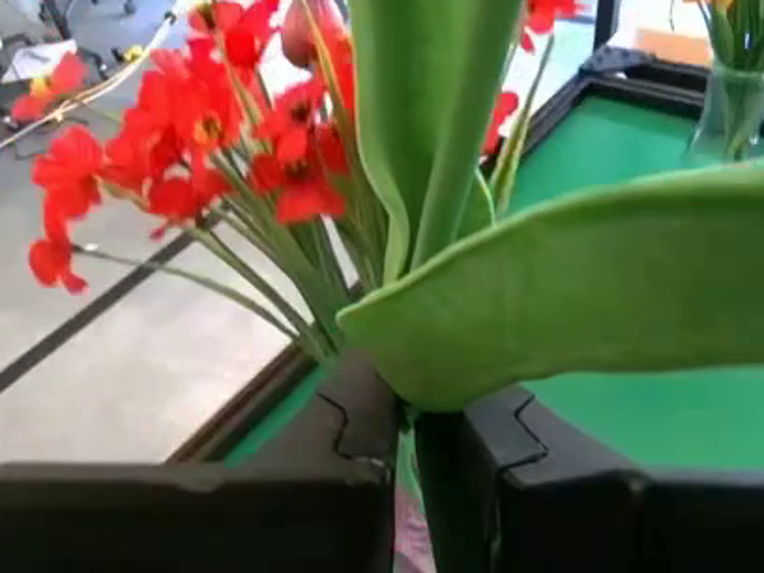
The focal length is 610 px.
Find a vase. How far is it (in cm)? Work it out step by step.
Pixel: (742, 88)
Edge pixels: (704, 105), (761, 123)
Size in pixels = √((761 − 704)² + (123 − 105)²) = 60 px
Physical size ≈ 4.1 cm
Depth = focal length × physical size / size in pixels = 610 × 4.1 / 60 = 41.7 cm
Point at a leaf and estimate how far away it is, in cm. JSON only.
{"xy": [641, 281], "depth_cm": 6.0}
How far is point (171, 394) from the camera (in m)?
1.613
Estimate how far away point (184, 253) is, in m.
2.000
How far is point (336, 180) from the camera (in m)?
0.202
